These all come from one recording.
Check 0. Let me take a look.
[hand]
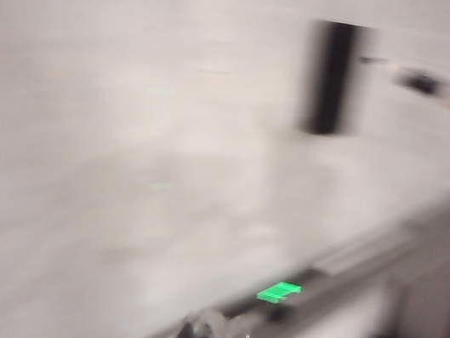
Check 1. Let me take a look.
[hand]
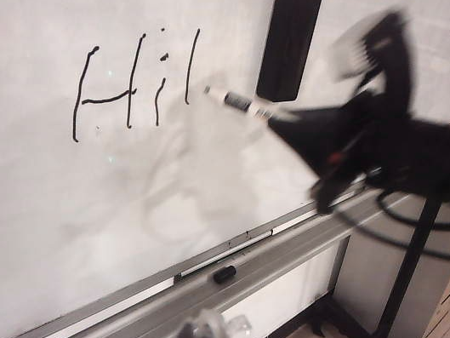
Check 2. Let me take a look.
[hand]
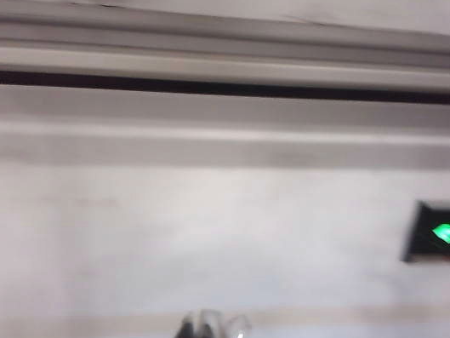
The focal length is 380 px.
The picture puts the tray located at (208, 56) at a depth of 35.4 centimeters.
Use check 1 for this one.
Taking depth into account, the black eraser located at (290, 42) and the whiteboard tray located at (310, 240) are 34.6 centimeters apart.
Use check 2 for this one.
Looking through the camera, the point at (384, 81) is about 34.5 centimeters away.
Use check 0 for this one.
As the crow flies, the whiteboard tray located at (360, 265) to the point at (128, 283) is 42.5 centimeters.
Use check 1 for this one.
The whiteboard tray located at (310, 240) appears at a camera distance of 65.1 centimeters.
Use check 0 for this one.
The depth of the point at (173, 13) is 31.3 centimeters.
